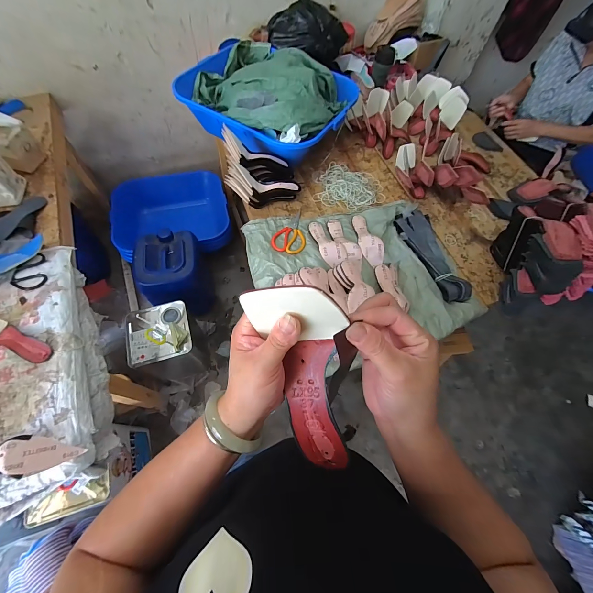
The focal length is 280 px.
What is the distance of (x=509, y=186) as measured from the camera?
1.132 metres

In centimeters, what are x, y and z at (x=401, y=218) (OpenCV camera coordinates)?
(37.1, -27.7, 98.7)

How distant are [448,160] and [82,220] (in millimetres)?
1769

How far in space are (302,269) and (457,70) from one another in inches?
72.14

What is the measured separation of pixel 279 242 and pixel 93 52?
47.09 inches

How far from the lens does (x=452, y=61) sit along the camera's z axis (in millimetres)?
1610

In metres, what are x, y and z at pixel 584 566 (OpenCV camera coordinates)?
(1.055, 0.990, 1.023)

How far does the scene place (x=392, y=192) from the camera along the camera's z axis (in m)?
1.085

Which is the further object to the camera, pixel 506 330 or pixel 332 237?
pixel 506 330

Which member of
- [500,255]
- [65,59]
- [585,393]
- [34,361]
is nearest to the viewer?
[34,361]

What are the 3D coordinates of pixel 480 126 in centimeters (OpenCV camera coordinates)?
(81.4, -75.1, 123.6)

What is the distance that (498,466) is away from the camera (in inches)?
52.37

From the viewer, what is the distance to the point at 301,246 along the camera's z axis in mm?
925

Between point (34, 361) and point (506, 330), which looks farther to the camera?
point (506, 330)

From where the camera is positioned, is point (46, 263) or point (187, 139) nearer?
point (46, 263)

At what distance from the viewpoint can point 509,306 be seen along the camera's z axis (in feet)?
2.896

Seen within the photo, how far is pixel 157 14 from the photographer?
117.1 centimetres

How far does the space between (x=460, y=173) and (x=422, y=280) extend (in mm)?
433

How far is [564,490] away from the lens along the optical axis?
4.090 feet

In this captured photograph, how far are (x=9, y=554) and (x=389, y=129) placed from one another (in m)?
2.198

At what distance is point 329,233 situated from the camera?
96.3cm

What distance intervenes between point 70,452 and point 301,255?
0.763 m

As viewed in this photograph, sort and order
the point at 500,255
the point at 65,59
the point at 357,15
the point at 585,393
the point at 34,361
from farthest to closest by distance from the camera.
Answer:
the point at 585,393, the point at 357,15, the point at 65,59, the point at 500,255, the point at 34,361
